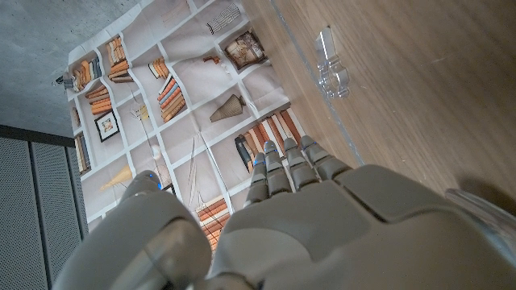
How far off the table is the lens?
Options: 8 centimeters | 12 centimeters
12 centimeters
